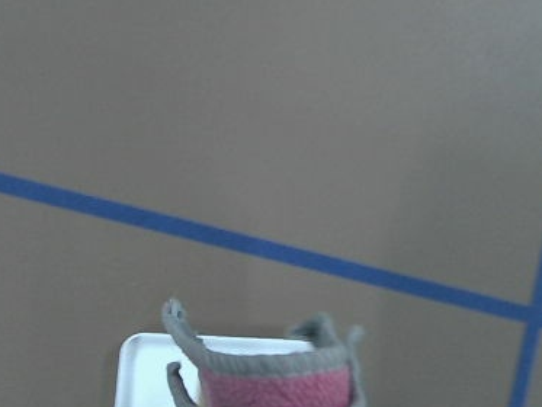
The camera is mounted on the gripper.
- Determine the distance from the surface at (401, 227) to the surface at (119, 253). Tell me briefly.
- Around 0.159 meters, point to point.
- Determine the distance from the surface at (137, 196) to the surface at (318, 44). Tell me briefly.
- Around 0.134 meters, point to point.
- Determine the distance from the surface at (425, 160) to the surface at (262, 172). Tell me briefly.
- Around 0.096 meters, point to point.
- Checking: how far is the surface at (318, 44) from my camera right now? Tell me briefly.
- Approximately 0.387 meters.
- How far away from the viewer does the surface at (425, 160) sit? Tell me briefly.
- Estimated at 0.394 meters.
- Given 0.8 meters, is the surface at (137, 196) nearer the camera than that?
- yes
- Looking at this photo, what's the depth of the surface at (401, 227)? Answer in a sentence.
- It's roughly 0.388 meters from the lens.
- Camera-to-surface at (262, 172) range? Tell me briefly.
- Depth: 0.375 meters.
